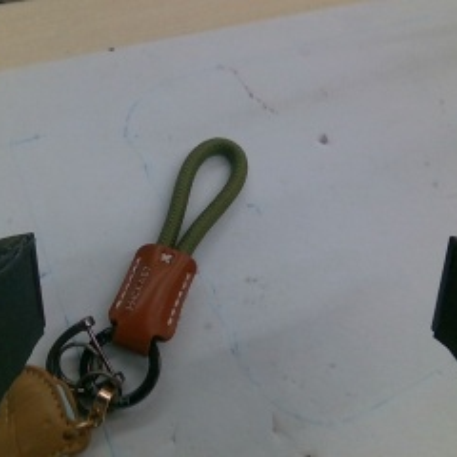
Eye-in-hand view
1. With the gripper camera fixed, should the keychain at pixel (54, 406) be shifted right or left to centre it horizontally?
right
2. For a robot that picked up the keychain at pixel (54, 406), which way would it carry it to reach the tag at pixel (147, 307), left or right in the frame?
right
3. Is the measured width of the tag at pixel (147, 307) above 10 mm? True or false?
True.
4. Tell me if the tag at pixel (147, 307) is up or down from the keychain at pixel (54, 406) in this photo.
up
